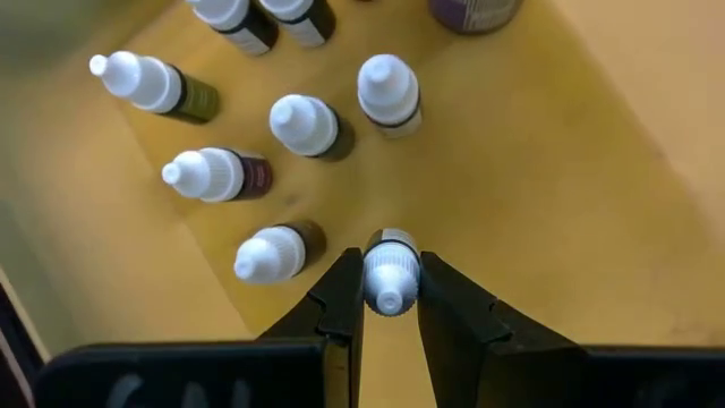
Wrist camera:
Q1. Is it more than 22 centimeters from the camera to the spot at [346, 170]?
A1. nope

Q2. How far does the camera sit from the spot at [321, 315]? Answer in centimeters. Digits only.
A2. 6.7

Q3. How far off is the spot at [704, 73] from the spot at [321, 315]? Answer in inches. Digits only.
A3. 5.7

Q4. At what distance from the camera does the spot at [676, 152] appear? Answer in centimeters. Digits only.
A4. 12.1

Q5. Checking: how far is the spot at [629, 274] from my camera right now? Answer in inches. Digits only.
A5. 4.9

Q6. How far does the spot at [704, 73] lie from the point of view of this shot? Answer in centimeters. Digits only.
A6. 11.9

